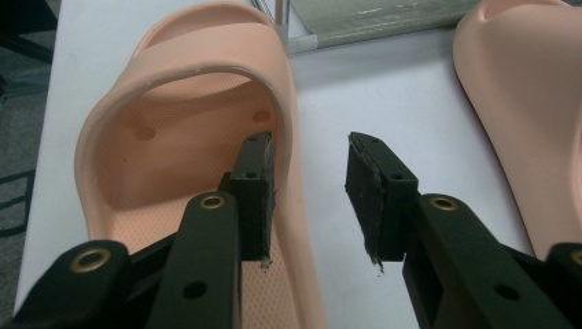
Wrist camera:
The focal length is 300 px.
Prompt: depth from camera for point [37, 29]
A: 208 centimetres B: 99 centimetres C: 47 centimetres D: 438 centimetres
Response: B

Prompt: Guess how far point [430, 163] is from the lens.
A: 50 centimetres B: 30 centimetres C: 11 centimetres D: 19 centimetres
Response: D

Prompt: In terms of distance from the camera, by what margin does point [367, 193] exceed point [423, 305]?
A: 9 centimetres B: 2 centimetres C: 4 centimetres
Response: B

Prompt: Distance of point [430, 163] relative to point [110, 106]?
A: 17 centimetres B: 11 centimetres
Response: A

